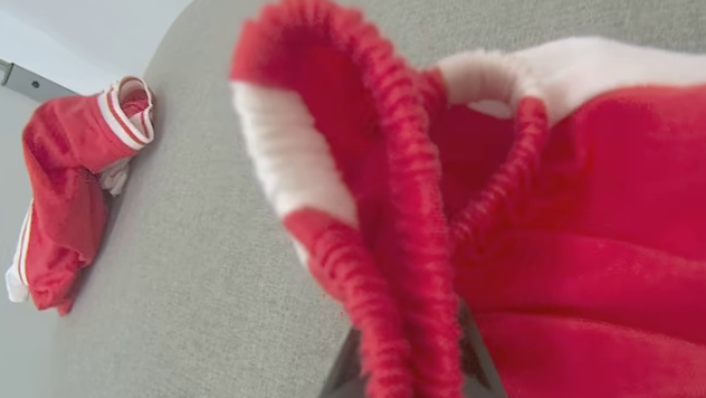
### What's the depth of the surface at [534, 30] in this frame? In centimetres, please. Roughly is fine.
23cm

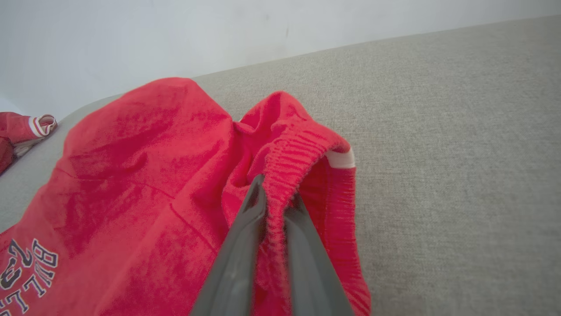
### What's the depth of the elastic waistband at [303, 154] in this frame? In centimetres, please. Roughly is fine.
9cm

